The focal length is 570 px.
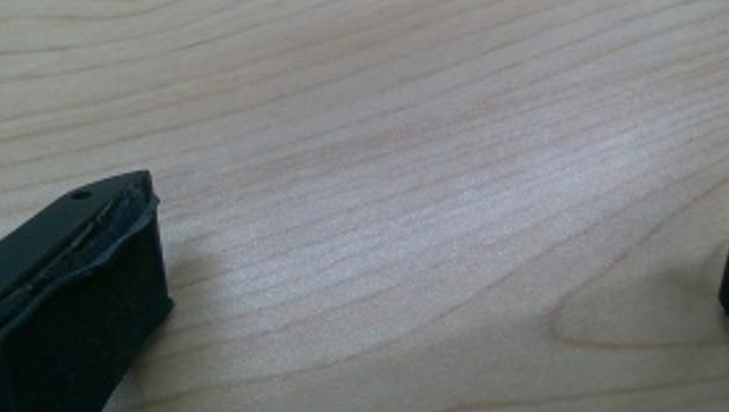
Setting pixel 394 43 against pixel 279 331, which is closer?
pixel 279 331

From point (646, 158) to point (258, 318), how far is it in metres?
0.078

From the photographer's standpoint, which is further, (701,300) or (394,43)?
(394,43)

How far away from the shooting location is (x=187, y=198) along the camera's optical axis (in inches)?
4.14

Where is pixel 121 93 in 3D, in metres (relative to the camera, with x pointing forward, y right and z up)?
(0.113, -0.048, 0.022)

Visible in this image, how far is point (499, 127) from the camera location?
0.110 m

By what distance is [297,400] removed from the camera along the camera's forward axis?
0.302ft

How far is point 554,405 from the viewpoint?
91 millimetres

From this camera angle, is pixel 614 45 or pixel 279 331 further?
pixel 614 45

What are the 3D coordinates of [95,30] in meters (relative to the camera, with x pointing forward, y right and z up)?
(0.119, -0.056, 0.037)

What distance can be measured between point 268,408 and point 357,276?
0.025 m

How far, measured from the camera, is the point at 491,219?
103mm

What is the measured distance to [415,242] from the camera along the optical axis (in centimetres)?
10.1

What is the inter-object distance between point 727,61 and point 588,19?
0.030 m

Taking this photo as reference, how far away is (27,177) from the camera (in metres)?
0.107

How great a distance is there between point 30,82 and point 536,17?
10.5 centimetres

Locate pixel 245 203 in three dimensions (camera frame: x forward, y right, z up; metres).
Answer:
(0.105, -0.022, 0.001)

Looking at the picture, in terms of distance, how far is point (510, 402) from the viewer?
0.091 m

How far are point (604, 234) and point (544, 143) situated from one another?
21mm

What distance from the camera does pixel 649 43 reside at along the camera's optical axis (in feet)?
0.382

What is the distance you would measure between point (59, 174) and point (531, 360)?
3.58 inches
